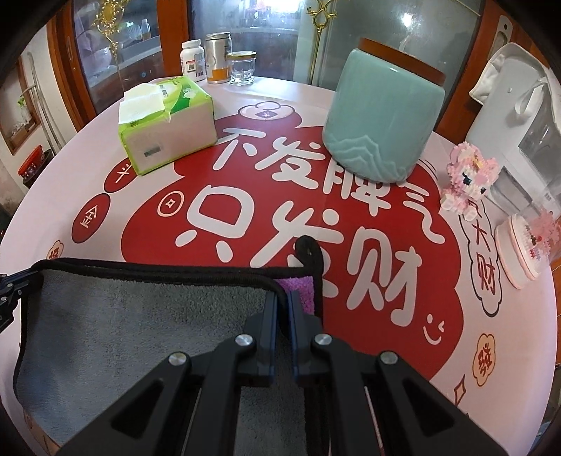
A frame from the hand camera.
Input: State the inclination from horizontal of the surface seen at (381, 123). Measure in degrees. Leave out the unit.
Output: 82
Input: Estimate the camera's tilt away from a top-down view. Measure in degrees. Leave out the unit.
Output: 33
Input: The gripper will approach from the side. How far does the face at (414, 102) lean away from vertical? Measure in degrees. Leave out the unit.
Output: 5
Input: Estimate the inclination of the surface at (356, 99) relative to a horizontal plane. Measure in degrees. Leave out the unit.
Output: 85
